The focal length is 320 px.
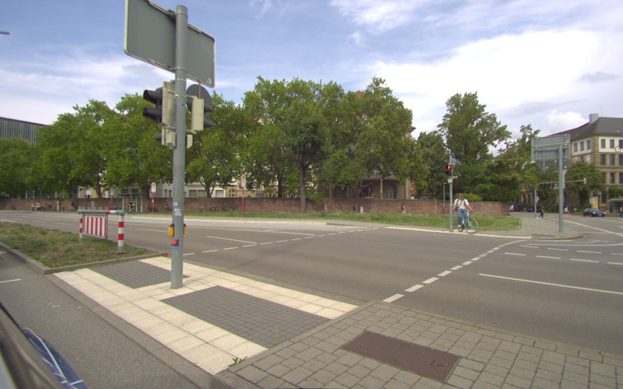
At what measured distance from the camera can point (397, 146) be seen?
138 ft

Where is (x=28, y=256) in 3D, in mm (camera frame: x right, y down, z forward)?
(-6848, 1521, 7963)

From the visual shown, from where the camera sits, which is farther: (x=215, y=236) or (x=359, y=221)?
(x=359, y=221)

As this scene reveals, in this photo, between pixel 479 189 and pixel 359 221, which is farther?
pixel 479 189

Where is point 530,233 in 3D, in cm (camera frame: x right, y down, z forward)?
(1105, 194, 1599)

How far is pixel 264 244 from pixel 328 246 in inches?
81.5

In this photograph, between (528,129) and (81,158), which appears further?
(528,129)

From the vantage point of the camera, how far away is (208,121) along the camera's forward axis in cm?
555

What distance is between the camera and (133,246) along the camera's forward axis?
10.5 m

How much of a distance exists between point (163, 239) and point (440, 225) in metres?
15.0

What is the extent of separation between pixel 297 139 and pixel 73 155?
128 ft

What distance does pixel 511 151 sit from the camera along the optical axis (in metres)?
53.1

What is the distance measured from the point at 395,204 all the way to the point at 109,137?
136ft

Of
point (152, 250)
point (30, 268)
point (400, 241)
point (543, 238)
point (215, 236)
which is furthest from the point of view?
point (543, 238)

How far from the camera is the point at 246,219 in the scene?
88.4 feet

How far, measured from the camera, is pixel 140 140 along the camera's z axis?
5092 cm

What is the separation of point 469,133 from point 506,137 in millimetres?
7301

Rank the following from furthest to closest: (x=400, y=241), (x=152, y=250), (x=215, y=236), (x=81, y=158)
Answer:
(x=81, y=158), (x=215, y=236), (x=400, y=241), (x=152, y=250)

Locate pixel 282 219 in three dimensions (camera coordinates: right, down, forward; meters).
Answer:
(-1.81, 1.93, 24.54)

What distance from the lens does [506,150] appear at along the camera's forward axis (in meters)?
57.3

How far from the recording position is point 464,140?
5878cm

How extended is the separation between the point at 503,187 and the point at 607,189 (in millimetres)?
42280

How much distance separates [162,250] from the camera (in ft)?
31.1
